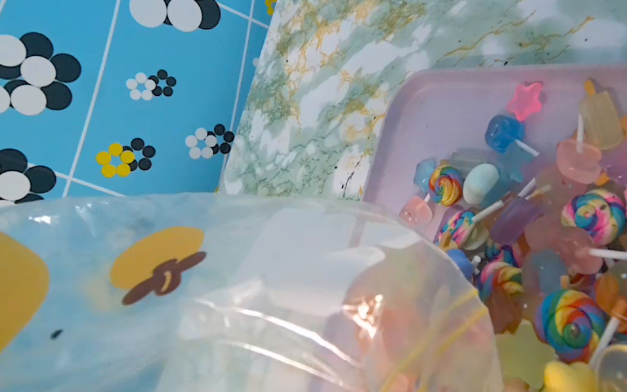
How much distance separates the camera from the lilac tray at (x=437, y=106) in centimeters?
29.7cm
Guess how far the spot at pixel (x=452, y=232) is from the lens. I need it in centimeters.
24.0cm
In terms of distance from the camera, does the spot at pixel (x=486, y=14) exceed the spot at pixel (x=540, y=195)?
yes
